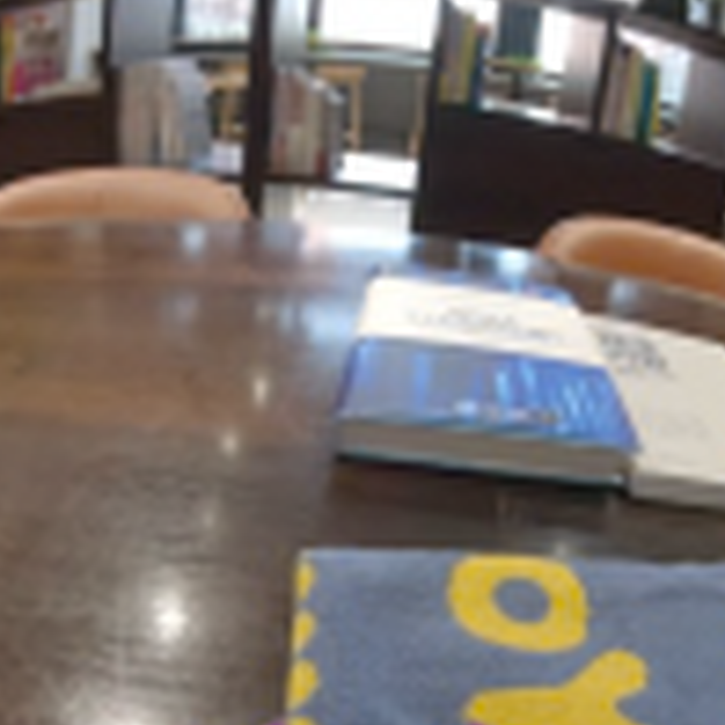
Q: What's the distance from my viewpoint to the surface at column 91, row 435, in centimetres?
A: 32.2
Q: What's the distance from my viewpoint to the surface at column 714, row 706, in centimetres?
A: 17.8
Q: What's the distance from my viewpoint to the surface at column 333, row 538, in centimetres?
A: 27.2
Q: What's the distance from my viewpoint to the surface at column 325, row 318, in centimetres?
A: 47.3
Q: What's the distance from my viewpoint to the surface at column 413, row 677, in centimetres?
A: 18.7
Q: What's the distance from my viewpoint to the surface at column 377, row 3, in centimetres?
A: 480.3
